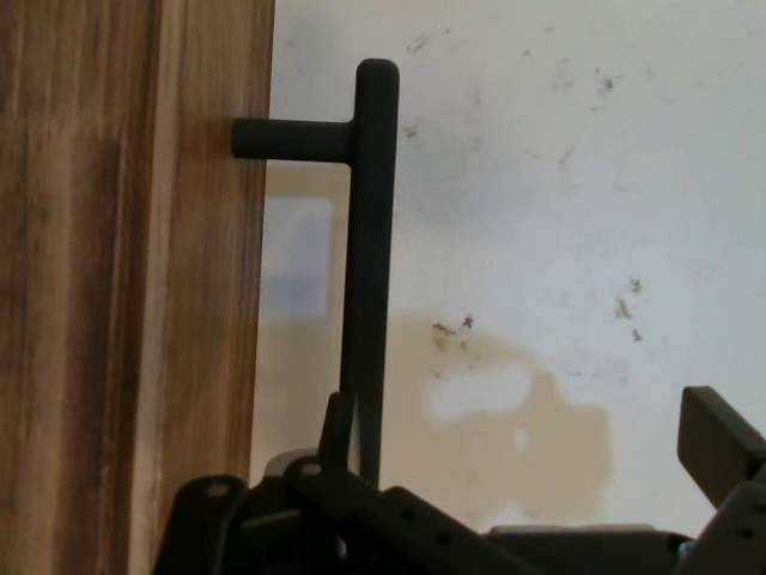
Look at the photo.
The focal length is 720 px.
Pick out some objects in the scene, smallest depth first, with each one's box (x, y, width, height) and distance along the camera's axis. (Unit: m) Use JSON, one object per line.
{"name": "wooden cabinet", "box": [0, 0, 273, 575], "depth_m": 0.181}
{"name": "black metal handle", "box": [232, 60, 167, 424], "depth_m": 0.238}

